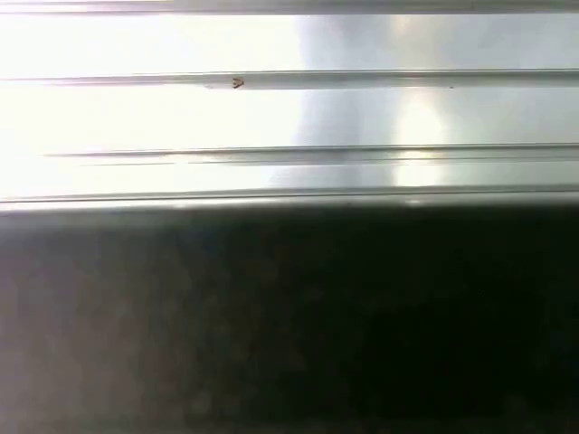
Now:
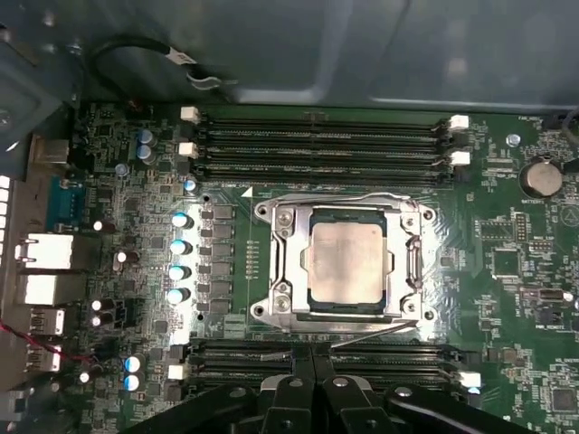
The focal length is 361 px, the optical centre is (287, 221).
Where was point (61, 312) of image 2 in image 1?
out of view
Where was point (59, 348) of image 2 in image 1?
out of view
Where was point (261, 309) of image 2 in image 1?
out of view
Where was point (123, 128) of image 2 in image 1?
out of view
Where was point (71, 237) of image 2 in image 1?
out of view
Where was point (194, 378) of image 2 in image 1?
out of view
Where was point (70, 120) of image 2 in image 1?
out of view
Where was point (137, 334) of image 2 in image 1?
out of view
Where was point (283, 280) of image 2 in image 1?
out of view
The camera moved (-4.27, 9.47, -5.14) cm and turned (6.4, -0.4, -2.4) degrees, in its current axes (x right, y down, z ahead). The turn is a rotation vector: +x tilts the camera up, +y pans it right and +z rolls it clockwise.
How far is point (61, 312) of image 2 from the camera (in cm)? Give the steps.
Match in image 1: out of view, so can't triangulate
Depth by eye ≈ 18.1 cm
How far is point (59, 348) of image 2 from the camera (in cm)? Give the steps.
Match in image 1: out of view, so can't triangulate
Depth by eye ≈ 17.9 cm
